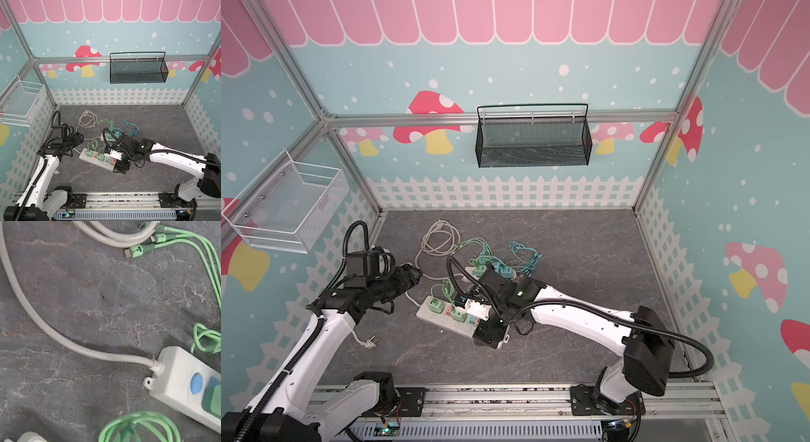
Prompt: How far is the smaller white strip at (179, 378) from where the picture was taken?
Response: Around 11.4 inches

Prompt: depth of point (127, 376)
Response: Around 11.6 inches

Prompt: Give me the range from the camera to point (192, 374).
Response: Around 11.8 inches

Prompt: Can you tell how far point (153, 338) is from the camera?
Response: Around 12.5 inches

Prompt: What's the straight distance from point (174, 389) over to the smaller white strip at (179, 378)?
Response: Around 0.5 inches

